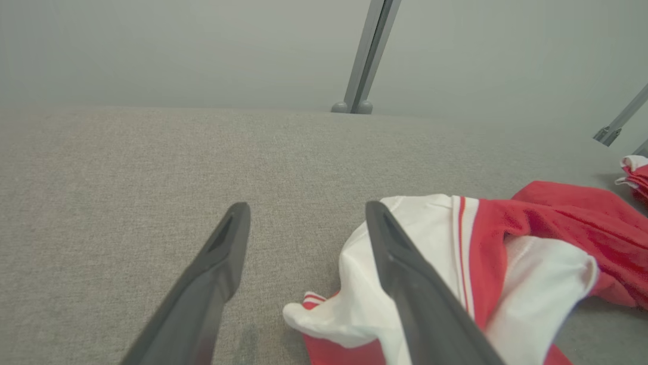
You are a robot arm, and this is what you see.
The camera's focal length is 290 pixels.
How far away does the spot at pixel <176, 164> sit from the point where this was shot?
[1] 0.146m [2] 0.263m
2
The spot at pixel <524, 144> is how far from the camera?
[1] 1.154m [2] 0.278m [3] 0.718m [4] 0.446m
4
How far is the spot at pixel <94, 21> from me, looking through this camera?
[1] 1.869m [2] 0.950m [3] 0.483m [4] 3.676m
3
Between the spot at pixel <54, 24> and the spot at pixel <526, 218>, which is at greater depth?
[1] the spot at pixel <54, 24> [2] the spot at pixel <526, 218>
1
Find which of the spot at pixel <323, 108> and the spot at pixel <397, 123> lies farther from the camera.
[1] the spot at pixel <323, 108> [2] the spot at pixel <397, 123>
1
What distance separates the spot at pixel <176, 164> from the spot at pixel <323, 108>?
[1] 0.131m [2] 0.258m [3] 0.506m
3
